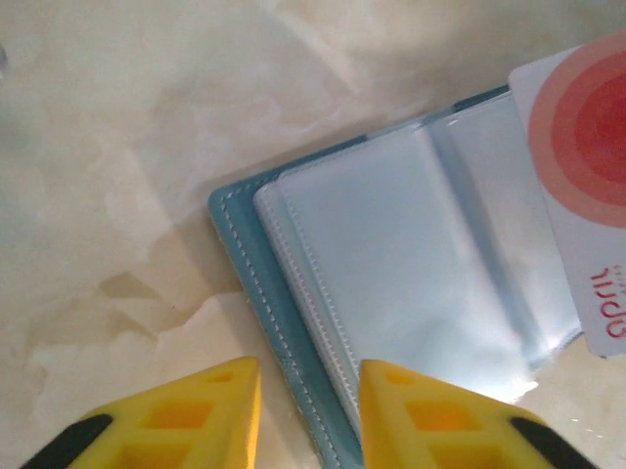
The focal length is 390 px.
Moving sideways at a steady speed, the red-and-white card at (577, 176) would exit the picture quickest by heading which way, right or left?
Right.
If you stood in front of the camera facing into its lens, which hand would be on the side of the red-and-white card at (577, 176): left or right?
Left.
